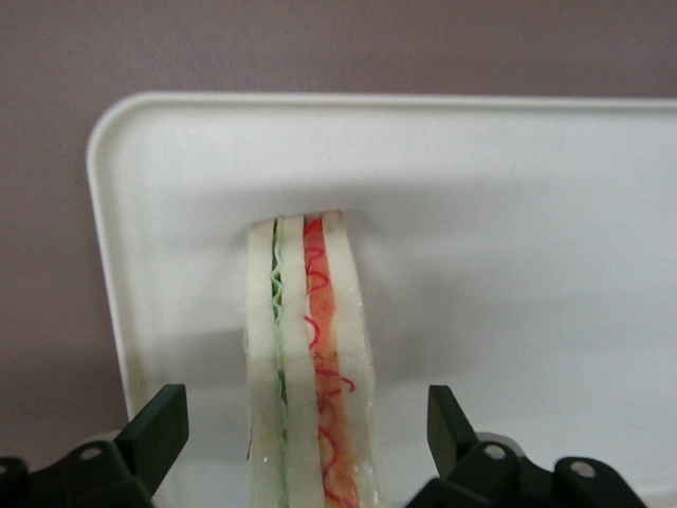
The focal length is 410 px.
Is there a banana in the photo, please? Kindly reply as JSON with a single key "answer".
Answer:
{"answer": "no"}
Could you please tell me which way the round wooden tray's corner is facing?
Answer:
The tray is actually white or cream and rectangular with rounded corners, not round and wooden.
Distance of the sandwich at [309, 360] from the lens?
Answer:
0.167 m
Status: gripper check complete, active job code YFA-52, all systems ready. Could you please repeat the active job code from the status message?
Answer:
YFA-52
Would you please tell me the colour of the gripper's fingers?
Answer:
Black
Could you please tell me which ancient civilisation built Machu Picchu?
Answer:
The Inca
